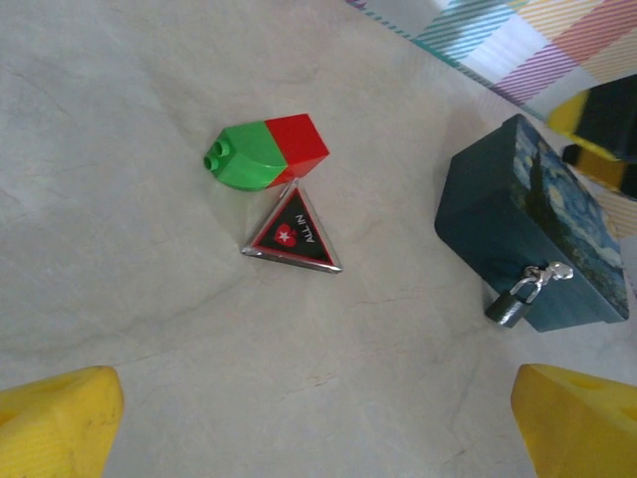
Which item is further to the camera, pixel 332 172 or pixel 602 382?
pixel 332 172

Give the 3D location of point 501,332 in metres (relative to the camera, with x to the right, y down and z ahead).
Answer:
(0.169, 0.082, 0.349)

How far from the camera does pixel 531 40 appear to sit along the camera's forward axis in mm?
520

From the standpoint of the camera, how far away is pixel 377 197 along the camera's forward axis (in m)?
0.32

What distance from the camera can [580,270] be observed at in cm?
31.0

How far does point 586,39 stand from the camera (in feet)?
1.75

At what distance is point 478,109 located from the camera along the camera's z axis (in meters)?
0.50

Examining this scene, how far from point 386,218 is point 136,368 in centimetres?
21.0

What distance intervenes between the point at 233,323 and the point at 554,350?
13.66 inches

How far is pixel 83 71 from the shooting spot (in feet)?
0.70

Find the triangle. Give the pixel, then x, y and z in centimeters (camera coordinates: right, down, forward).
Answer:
(292, 232), at (-1.3, -0.5, 24.4)

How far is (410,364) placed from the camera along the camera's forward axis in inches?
10.67

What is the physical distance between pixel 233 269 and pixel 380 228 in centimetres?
13.2

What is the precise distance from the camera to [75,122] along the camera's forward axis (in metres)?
0.20

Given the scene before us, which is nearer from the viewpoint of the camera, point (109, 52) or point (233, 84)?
point (109, 52)

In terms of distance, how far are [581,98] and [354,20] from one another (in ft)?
0.75

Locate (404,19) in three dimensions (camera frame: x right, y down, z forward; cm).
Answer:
(11.0, -26.5, 46.5)

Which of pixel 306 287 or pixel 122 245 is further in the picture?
pixel 306 287

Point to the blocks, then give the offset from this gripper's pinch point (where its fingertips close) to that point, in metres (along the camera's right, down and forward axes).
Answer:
[263,151], offset (-0.029, -0.086, 0.131)
